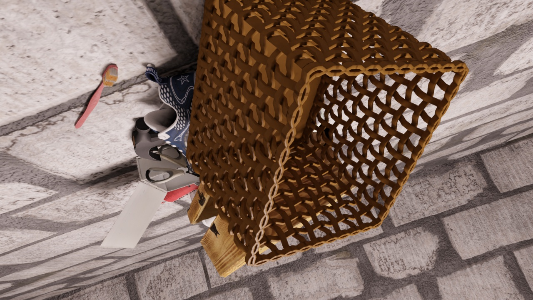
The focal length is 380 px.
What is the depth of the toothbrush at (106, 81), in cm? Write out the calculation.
Edge pixels: (114, 64), (80, 127)
Actual span parallel to the image plane ~ 10.8 cm
Apparent span = sqrt((114 - 80)**2 + (127 - 64)**2) = 72 px
Distance = focal length * actual span / apparent span = 380 * 10.8 / 72 = 57.0 cm
